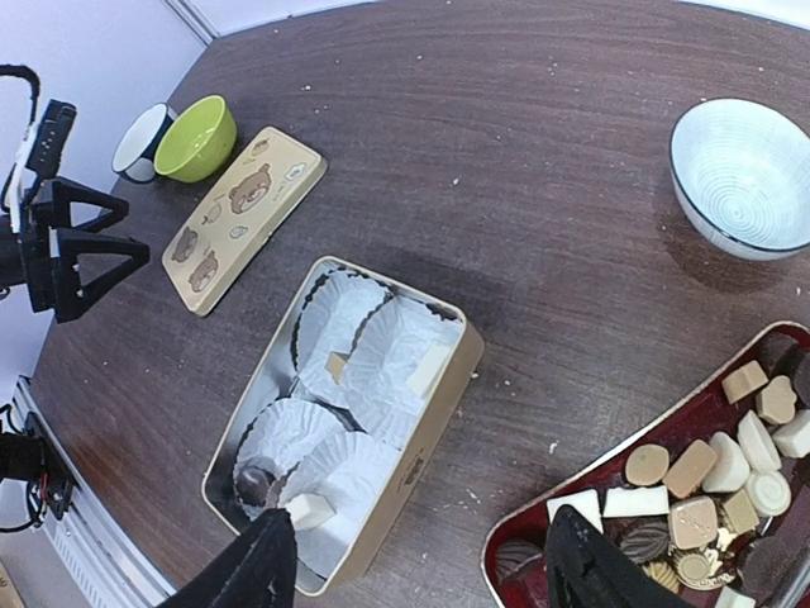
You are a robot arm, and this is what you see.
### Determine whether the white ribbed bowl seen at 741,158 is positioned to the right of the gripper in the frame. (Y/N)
Y

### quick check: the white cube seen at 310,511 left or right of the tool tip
left

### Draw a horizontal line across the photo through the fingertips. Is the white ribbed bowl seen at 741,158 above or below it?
above

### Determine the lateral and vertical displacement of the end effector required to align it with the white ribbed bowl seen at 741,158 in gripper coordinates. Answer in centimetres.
21.8 to the right; 8.7 up

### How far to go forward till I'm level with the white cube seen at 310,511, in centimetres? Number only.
10.9

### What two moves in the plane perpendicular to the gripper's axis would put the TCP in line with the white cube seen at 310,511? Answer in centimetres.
6.6 to the left; 13.4 down

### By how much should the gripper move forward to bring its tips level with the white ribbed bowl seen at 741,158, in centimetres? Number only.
17.5

